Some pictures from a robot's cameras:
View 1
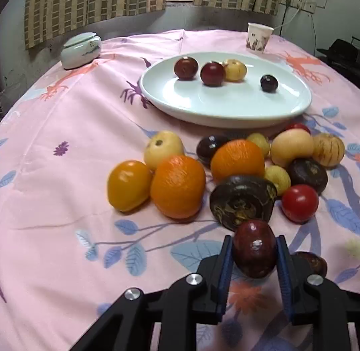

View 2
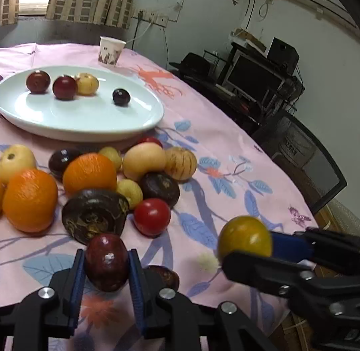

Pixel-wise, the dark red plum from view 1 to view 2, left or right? Left
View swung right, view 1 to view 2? Yes
